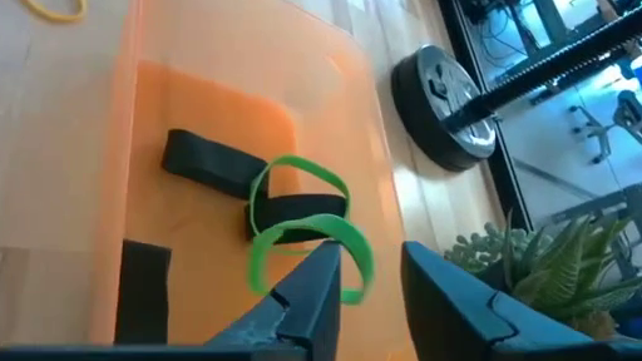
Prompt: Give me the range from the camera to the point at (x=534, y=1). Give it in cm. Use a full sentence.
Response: The depth at the point at (x=534, y=1) is 314.8 centimeters.

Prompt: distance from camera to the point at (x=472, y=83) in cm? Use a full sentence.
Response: As far as I can tell, the point at (x=472, y=83) is 42.6 centimeters from the camera.

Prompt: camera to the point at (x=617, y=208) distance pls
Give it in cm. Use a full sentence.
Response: As far as I can tell, the point at (x=617, y=208) is 257.1 centimeters from the camera.

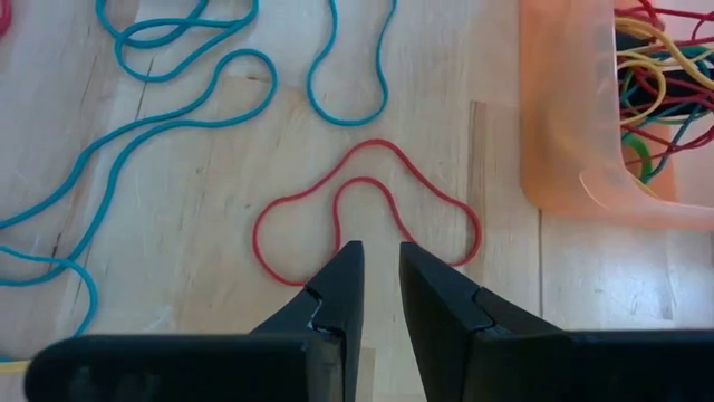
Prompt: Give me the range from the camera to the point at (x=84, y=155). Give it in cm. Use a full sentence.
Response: The depth at the point at (x=84, y=155) is 15.6 centimeters.

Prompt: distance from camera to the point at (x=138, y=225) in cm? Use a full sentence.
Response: As far as I can tell, the point at (x=138, y=225) is 15.8 centimeters from the camera.

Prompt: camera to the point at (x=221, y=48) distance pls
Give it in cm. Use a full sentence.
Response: As far as I can tell, the point at (x=221, y=48) is 18.1 centimeters from the camera.

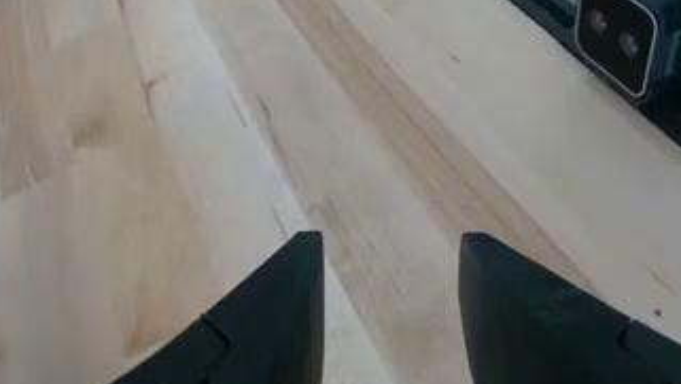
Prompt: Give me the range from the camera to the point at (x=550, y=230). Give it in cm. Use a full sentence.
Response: The depth at the point at (x=550, y=230) is 26.0 centimeters.

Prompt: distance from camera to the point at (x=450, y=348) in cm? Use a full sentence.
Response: As far as I can tell, the point at (x=450, y=348) is 24.4 centimeters from the camera.

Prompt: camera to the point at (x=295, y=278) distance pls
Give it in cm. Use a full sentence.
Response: As far as I can tell, the point at (x=295, y=278) is 8.7 centimeters from the camera.

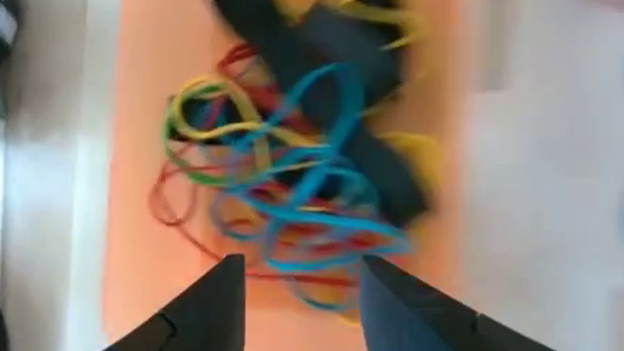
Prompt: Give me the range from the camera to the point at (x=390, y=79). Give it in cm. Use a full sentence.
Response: The depth at the point at (x=390, y=79) is 19.6 centimeters.

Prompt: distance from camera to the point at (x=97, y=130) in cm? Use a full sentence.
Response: As far as I can tell, the point at (x=97, y=130) is 24.8 centimeters from the camera.

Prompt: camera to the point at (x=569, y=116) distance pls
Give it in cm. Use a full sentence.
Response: As far as I can tell, the point at (x=569, y=116) is 20.7 centimeters from the camera.

